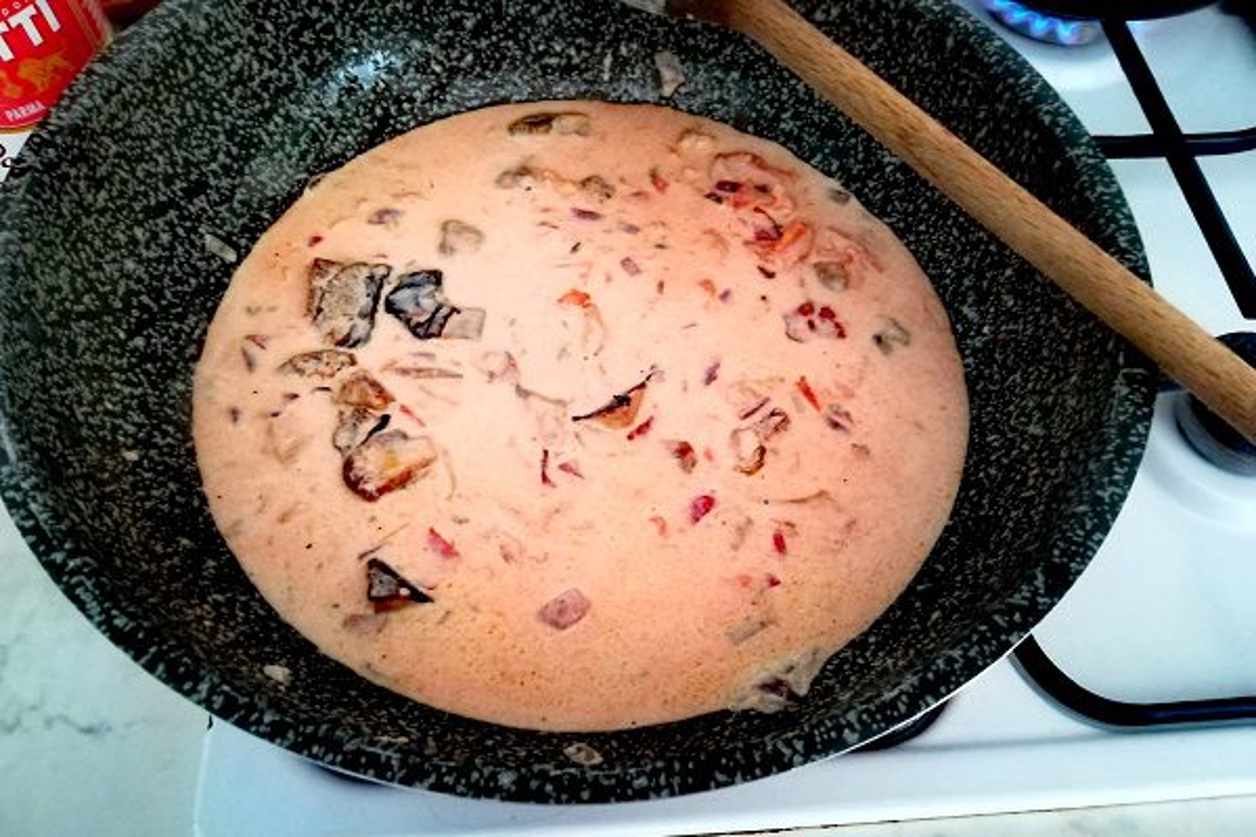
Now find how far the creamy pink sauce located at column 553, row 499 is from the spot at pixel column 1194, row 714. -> 6.4 inches.
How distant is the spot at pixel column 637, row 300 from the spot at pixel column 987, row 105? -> 4.2 inches.
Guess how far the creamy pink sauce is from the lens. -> 17.8 inches.
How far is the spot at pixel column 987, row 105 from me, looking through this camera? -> 18.3 inches.
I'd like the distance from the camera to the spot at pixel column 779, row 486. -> 18.0 inches.
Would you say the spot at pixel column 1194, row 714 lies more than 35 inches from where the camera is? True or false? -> False.
